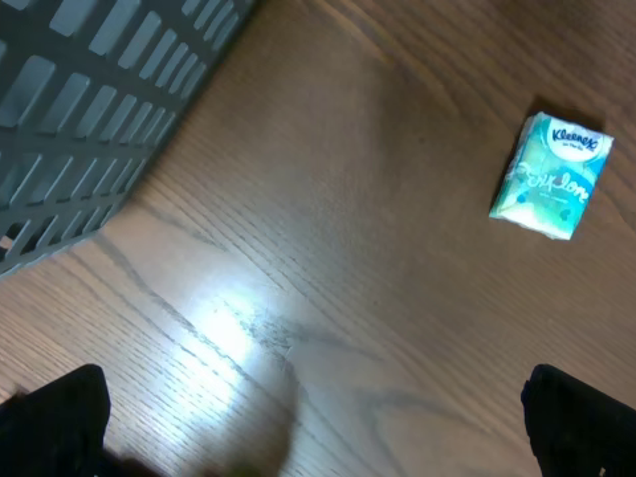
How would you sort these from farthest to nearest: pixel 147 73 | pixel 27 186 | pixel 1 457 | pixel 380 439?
pixel 380 439 → pixel 147 73 → pixel 27 186 → pixel 1 457

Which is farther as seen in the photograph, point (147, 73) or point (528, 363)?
point (528, 363)

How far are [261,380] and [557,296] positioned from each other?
23.5 centimetres

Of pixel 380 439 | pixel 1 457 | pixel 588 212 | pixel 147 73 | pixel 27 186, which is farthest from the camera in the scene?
pixel 380 439

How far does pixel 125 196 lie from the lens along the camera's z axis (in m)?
0.32

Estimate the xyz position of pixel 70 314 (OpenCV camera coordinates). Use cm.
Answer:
(-20.1, 6.2, 34.4)

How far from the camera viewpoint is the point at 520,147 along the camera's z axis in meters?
0.29

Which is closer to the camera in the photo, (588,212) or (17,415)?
(17,415)

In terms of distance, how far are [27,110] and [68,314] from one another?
0.24 meters

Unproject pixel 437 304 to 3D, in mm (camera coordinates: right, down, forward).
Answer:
(91, 50, 328)

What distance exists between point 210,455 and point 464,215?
0.28 m

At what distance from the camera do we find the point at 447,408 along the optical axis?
335 millimetres

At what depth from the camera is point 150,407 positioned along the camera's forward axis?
1.142ft

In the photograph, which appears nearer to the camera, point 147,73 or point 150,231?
point 147,73

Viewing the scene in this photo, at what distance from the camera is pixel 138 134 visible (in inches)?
10.25

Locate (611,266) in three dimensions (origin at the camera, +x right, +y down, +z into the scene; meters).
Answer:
(0.217, 0.021, 0.318)

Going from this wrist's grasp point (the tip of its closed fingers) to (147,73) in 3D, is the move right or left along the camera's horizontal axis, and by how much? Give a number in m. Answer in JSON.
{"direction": "left", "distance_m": 0.084}

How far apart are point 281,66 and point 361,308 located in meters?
0.19

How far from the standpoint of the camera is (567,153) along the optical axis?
282mm

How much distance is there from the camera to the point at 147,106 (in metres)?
0.24

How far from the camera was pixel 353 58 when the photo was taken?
0.31 metres

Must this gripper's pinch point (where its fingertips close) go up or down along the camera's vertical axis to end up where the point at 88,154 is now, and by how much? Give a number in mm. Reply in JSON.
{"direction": "up", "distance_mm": 77}

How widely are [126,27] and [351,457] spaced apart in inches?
12.98

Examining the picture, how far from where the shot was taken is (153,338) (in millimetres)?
342

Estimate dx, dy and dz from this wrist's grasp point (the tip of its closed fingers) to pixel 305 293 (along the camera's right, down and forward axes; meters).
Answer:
(-0.008, 0.008, 0.237)

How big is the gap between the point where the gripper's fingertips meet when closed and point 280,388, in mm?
262

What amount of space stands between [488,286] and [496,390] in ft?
0.27
